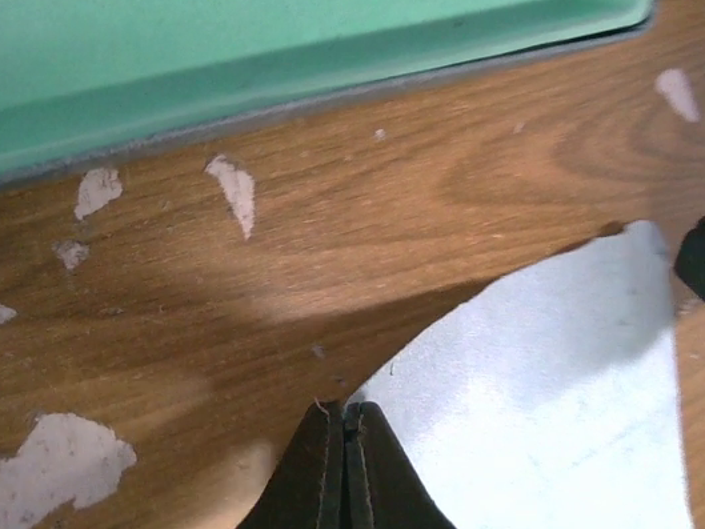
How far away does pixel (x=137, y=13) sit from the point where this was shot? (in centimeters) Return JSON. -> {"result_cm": 8.4}
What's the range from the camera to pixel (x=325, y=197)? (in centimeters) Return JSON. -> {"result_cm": 10.5}
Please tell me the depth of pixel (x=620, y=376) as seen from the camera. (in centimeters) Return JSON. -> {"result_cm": 15.5}
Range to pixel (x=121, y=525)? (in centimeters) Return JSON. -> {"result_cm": 9.5}
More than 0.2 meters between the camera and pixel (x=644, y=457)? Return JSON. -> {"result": false}
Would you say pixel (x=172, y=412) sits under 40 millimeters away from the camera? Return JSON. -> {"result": false}
